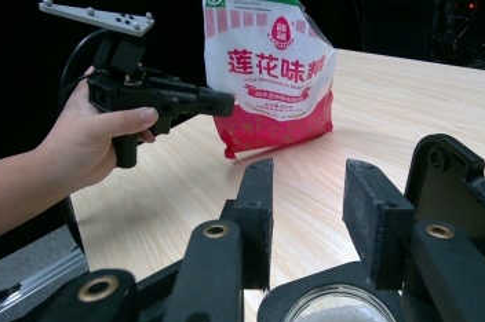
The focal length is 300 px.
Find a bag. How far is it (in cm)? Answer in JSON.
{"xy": [274, 76], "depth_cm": 32.3}
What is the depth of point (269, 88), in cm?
33.3
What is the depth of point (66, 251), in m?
1.304
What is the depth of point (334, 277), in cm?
16.3
